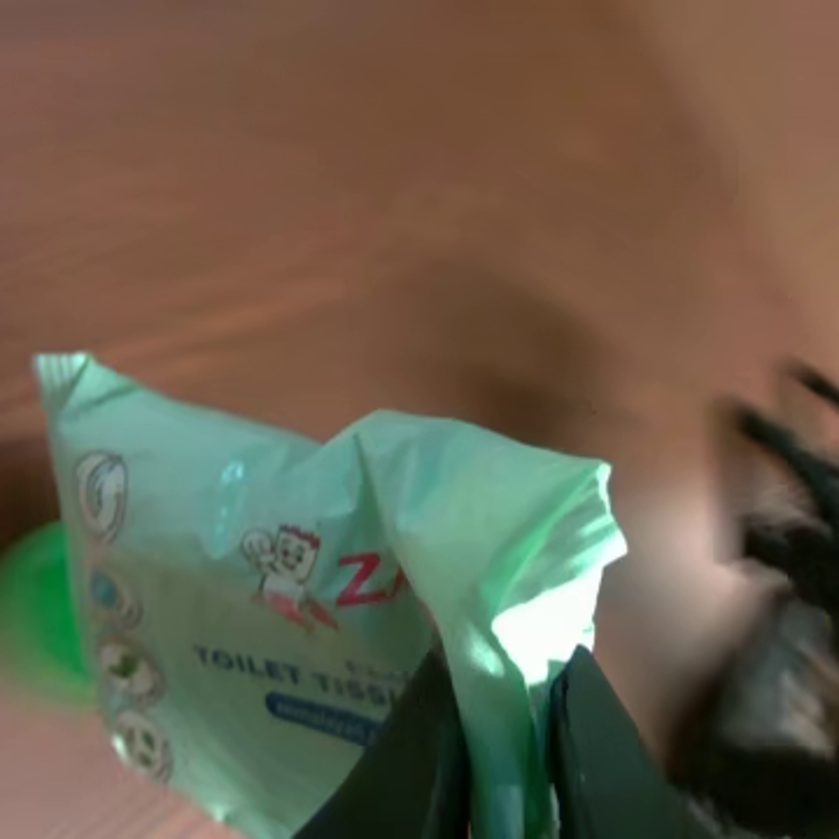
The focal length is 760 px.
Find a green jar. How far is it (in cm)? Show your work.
Location: (36, 616)
Edge pixels: (19, 542), (46, 691)
Span in the image = √((46 - 19)² + (691 - 542)²) = 151 px
Physical span ≈ 6.3 cm
Distance = focal length × physical span / span in the image = 760 × 6.3 / 151 = 31.7 cm
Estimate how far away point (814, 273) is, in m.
0.845
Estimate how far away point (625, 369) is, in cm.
63.2
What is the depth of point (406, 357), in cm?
48.5
